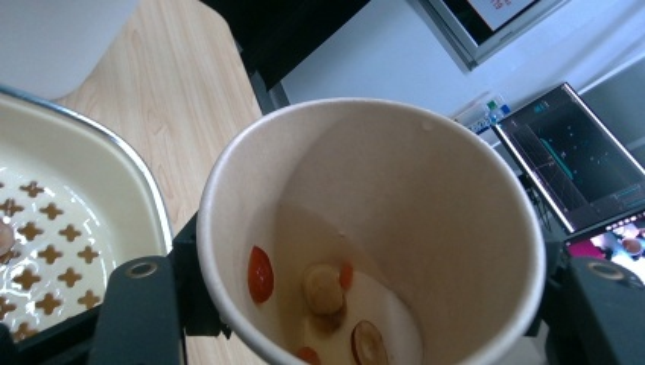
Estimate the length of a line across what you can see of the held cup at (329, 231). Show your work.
Physical size ≈ 7.1 cm
Edge pixels: (196, 231), (539, 231)
Apparent size = 539 - 196 = 343 px
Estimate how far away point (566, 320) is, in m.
0.063
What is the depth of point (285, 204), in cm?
10.8
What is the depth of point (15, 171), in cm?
12.8
